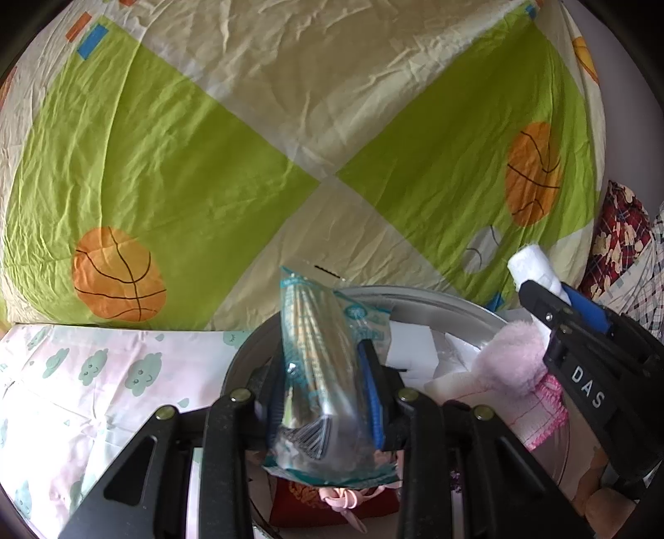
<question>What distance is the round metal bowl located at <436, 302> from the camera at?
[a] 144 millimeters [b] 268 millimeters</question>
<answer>[b]</answer>
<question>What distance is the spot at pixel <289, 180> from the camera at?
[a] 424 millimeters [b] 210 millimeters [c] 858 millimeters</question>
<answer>[b]</answer>
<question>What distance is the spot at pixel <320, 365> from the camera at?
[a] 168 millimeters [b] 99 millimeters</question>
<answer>[b]</answer>
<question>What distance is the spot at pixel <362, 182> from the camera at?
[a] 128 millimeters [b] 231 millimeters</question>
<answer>[b]</answer>
